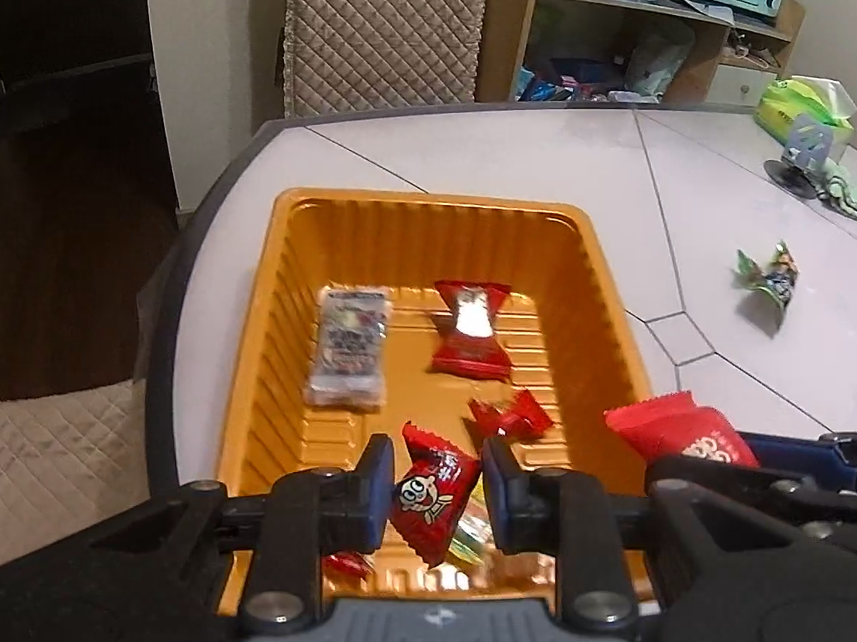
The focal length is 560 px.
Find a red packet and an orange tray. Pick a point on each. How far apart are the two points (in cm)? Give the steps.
Red packet: pixel (472, 352), depth ≈ 34.9 cm
Orange tray: pixel (563, 332), depth ≈ 36.7 cm
Difference in the image plane ≈ 6.4 cm
Depth difference = 36.7 - 34.9 = 1.8 cm
Straight-line distance = sqrt(difference in the image plane^2 + depth difference^2) = sqrt(6.4^2 + 1.8^2) = 6.6 cm
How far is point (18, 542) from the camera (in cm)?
49.7
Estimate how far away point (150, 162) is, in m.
1.752
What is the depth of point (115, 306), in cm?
130.3
